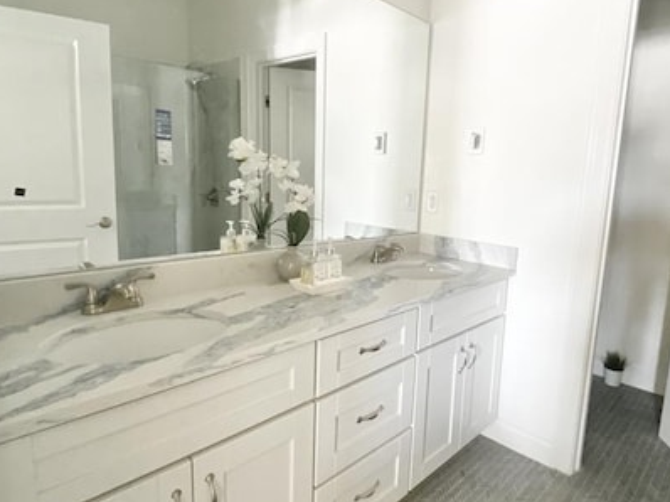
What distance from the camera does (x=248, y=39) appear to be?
1.63 m

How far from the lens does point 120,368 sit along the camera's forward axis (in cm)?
95

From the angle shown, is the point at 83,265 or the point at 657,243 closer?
the point at 83,265

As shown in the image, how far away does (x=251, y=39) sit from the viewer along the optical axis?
64.5 inches

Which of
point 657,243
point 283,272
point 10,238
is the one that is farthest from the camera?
point 657,243

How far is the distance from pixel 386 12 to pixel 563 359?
1.74 metres

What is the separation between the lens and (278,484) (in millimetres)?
1184

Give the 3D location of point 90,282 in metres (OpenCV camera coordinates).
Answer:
(-0.68, 0.09, 1.34)

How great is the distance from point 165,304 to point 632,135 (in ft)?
9.02

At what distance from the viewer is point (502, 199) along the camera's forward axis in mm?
1955

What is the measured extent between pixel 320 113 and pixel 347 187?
357 mm

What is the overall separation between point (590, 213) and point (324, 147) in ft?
3.77

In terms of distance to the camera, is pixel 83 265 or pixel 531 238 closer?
pixel 83 265

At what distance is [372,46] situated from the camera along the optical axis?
2.01 m

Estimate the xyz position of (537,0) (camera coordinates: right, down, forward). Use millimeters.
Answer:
(856, -1046, 1753)

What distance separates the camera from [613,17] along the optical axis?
5.11 feet

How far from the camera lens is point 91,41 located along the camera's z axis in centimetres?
132

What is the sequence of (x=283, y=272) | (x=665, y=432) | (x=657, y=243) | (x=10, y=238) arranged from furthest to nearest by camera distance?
(x=657, y=243) → (x=665, y=432) → (x=283, y=272) → (x=10, y=238)

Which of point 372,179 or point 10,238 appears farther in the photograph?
point 372,179

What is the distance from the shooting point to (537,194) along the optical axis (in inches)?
72.1

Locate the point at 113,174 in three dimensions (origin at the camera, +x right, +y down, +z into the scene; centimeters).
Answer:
(-65, -23, 140)

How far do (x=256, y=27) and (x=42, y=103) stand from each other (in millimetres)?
744

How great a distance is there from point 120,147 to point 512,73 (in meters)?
1.56
